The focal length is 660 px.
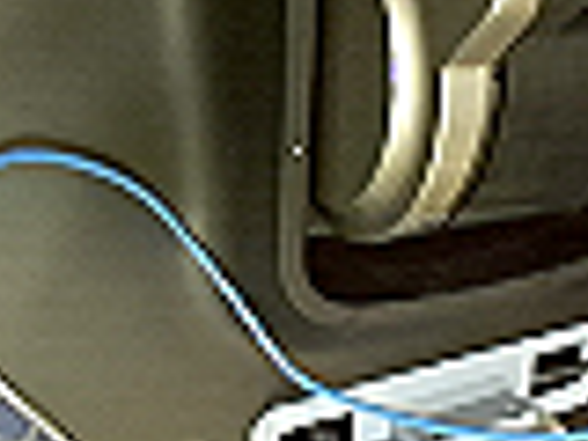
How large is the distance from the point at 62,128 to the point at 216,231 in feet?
0.235

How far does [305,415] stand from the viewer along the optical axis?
31.4 centimetres

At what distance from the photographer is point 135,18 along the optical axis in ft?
0.797

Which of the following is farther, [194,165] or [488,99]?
[194,165]

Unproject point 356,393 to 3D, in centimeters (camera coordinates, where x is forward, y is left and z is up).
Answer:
(32.2, -3.1, -8.5)

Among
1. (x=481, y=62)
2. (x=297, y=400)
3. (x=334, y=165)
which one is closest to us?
(x=481, y=62)

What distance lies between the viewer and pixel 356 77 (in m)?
0.211

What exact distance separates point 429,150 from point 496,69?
0.100 feet

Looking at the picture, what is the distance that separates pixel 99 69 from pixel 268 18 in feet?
0.213

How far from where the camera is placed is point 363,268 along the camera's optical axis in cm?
31.1

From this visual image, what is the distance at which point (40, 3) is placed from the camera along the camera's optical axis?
230mm

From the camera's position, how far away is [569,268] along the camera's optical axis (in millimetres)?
327

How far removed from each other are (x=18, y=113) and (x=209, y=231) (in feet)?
0.277

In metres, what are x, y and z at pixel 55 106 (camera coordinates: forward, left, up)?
(0.238, 0.086, 0.041)

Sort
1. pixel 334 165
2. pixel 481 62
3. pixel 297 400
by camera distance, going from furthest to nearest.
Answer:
pixel 297 400 → pixel 334 165 → pixel 481 62

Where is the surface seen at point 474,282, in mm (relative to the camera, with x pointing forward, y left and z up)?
(309, -85, -30)

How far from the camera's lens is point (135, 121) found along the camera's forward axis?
250 millimetres

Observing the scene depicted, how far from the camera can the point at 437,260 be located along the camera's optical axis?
32.5 cm

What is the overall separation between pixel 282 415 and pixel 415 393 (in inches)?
2.89

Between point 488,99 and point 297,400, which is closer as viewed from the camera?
point 488,99

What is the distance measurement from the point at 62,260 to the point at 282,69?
0.361 feet

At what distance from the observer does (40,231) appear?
0.244 metres

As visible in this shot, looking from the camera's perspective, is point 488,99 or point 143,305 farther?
point 143,305
